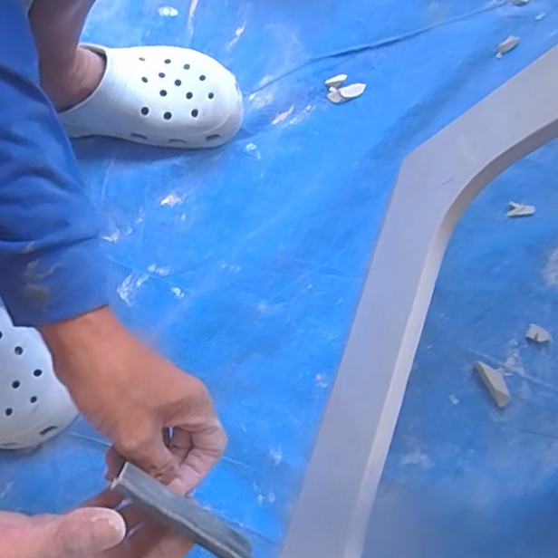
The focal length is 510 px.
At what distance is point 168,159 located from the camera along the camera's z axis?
1.916ft

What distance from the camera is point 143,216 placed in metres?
0.578

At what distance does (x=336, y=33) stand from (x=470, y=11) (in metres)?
0.180

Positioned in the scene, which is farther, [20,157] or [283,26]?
[283,26]

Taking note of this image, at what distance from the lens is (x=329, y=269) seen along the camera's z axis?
1.866 ft

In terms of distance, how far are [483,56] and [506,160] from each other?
328 millimetres

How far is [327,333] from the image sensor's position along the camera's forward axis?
0.555 m

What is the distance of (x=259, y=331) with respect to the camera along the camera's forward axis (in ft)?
1.763

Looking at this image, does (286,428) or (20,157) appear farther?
(286,428)

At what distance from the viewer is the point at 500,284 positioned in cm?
57.8

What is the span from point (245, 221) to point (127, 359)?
281 millimetres

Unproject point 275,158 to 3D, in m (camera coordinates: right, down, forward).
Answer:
(-0.004, -0.140, 0.599)

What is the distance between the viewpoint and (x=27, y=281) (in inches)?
11.95

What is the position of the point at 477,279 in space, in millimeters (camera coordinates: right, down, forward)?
(224, 1, 576)

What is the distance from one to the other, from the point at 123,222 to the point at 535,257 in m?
0.468

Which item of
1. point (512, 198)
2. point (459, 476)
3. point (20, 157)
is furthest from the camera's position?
point (512, 198)

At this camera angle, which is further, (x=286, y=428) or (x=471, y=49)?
(x=471, y=49)

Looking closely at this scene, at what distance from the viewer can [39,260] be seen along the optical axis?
0.984ft

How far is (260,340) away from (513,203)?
0.338 m

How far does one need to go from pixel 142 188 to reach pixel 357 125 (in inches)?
10.30

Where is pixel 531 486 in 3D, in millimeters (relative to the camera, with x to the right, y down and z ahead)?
(258, 212, 523)

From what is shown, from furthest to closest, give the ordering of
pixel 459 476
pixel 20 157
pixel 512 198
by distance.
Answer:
1. pixel 512 198
2. pixel 459 476
3. pixel 20 157

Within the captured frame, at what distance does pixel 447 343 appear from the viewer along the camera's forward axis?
557 millimetres
